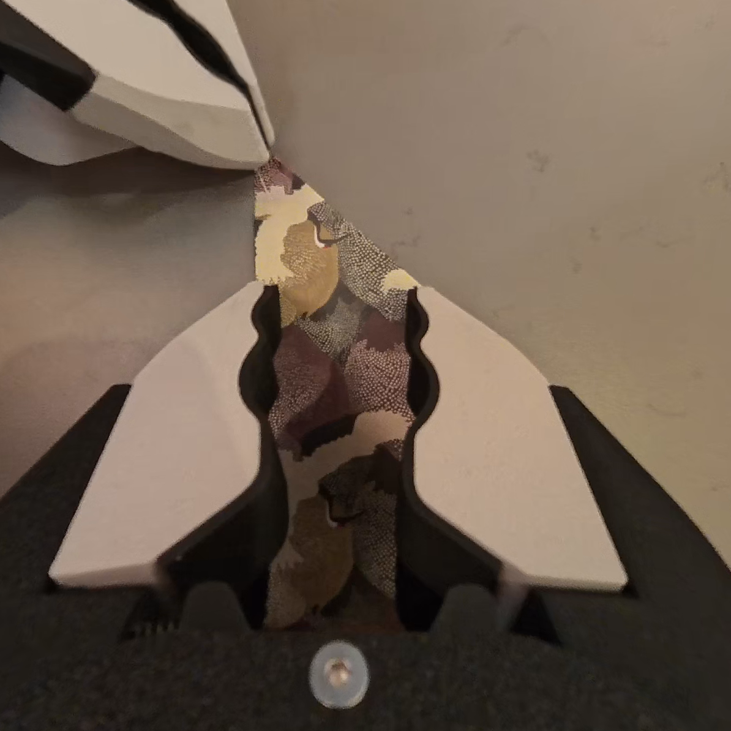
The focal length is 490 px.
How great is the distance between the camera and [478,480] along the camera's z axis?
7.7cm

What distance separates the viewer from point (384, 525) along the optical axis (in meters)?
0.139

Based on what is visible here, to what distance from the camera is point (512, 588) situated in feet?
0.214

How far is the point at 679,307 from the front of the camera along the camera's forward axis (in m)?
0.150

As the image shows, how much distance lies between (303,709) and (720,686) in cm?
4.4

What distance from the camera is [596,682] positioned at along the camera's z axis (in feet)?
0.172

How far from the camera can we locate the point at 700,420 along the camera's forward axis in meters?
0.146

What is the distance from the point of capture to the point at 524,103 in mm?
155

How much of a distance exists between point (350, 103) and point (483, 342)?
97mm

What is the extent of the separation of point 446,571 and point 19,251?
5.88 inches

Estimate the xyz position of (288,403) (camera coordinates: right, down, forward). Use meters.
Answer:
(-0.023, 0.010, 0.141)

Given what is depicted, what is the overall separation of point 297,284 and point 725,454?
131 mm

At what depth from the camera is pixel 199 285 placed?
144mm

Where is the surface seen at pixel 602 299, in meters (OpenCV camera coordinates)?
(0.070, -0.021, 0.149)

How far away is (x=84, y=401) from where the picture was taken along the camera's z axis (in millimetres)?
138

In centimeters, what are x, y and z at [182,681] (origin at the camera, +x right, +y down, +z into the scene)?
(-1.8, 3.0, 5.0)
